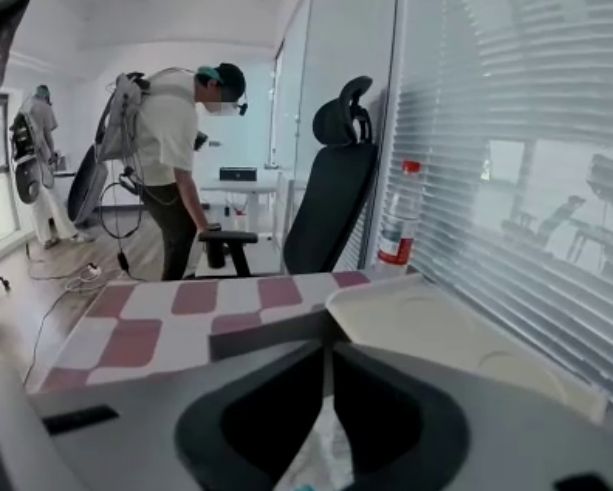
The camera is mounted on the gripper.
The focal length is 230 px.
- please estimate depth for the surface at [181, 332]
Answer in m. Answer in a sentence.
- The surface at [181, 332] sits 0.285 m from the camera.
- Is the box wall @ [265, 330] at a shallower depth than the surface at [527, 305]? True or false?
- true
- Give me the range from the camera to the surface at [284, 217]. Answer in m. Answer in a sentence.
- The depth of the surface at [284, 217] is 1.154 m.
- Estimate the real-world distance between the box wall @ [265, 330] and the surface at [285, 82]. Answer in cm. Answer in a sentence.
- The straight-line distance between the box wall @ [265, 330] and the surface at [285, 82] is 248.9 cm.
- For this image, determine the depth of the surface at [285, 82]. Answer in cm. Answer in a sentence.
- Along the camera's viewing axis, the surface at [285, 82] is 204.1 cm out.
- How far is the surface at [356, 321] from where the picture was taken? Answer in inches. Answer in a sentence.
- In this image, the depth of the surface at [356, 321] is roughly 8.5 in.
